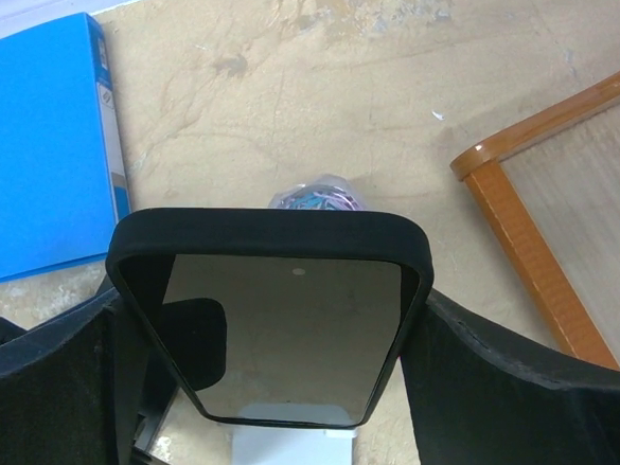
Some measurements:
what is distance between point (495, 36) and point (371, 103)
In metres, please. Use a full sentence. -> Point (495, 36) and point (371, 103) are 0.090 m apart.
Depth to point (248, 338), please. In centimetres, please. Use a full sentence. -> The range from the camera to point (248, 338) is 13.0 cm.
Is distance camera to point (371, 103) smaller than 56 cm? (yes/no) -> yes
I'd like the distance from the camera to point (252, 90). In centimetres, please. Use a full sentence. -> In this image, the depth of point (252, 90) is roughly 29.7 cm.
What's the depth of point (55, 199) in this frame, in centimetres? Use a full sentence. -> From the viewpoint of this photo, point (55, 199) is 27.0 cm away.
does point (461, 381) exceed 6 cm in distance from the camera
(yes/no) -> yes
